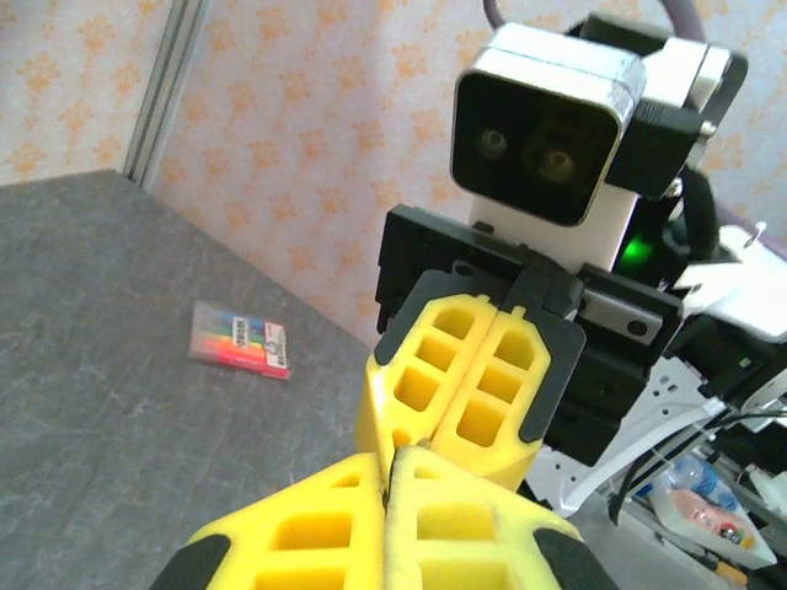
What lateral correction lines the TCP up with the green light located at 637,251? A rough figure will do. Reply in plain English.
To be in line with the green light located at 637,251, the fingertips should slide 12 centimetres to the right.

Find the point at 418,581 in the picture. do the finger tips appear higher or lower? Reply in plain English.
In the picture, the finger tips appear higher than the point at 418,581.

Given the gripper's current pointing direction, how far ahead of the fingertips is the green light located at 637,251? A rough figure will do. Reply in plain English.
Only counting the approach direction, the green light located at 637,251 is forward of the fingertip plane by 16 centimetres.

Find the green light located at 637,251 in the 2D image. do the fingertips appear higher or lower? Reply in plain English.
The fingertips are lower in the 2D image.

